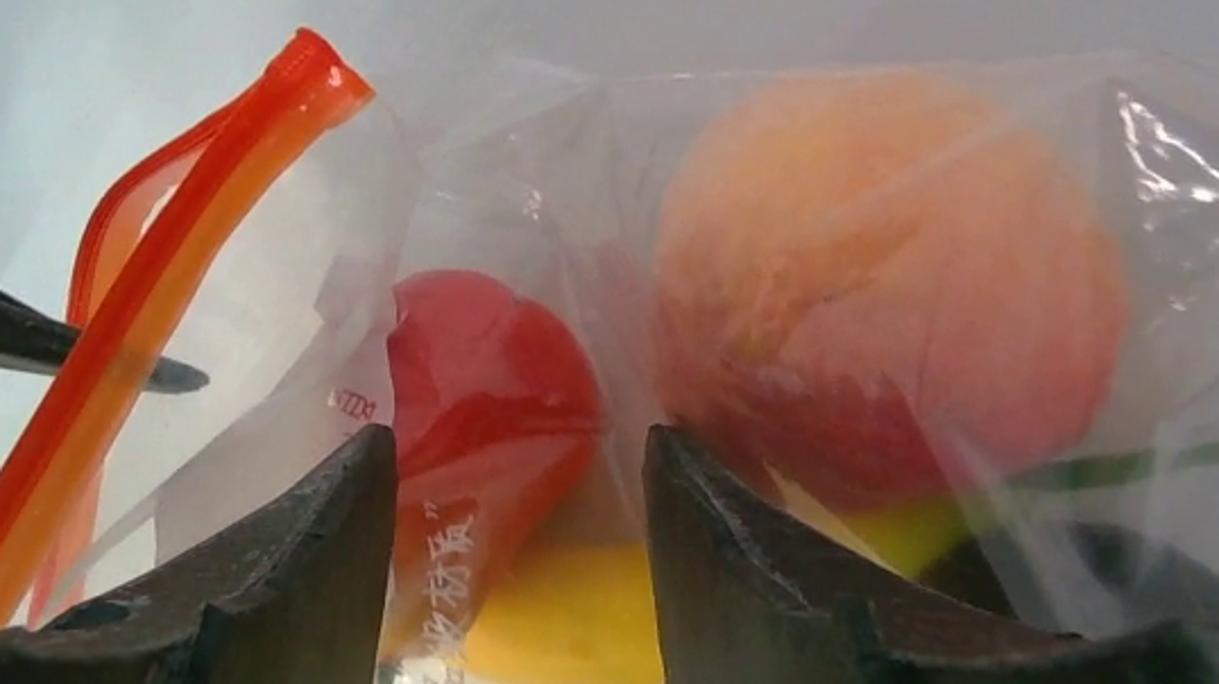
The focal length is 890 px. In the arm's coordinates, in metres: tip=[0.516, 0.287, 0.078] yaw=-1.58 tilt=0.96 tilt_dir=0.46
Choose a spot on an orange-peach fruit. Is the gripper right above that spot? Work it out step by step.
Orange-peach fruit: pixel (884, 263)
Where the gripper would land: (523, 439)
Error right in the picture: about 0.050 m
Error up in the picture: about 0.029 m
Picture right, in the arm's axes = (cos(yaw), sin(yaw)) = (cos(-1.58), sin(-1.58)) = (-0.009, -1.000)
Picture up, in the arm's axes = (-sin(yaw), cos(yaw)) = (1.000, -0.009)
Move = error right * picture right + error up * picture up = 0.050 * (-0.009, -1.000) + 0.029 * (1.000, -0.009) = (0.029, -0.050) m
Goal = tip + move = (0.516, 0.287) + (0.029, -0.050) = (0.545, 0.237) m
Distance to move = sqrt(0.029^2 + (-0.050)^2) = 0.058 m
Lined up (within 0.02 m)? 0.058 >= 0.02, so no
